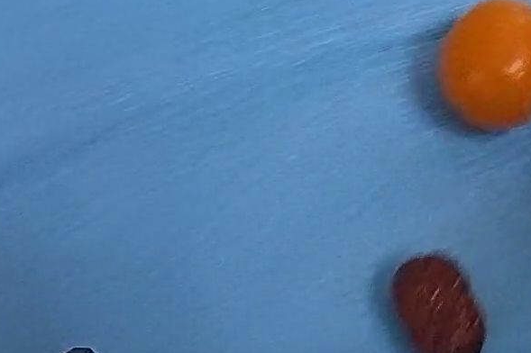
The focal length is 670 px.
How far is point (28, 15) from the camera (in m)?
0.223
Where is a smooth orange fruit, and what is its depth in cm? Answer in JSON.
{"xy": [495, 57], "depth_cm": 18.8}
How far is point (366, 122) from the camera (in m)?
0.207
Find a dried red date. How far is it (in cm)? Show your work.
Location: (435, 305)
Endpoints: (405, 328), (472, 295)
Apparent size = √((472 - 405)² + (328 - 295)²) = 75 px
Physical size ≈ 2.0 cm
Depth = focal length × physical size / apparent size = 670 × 2.0 / 75 = 17.9 cm
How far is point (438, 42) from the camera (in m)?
0.217
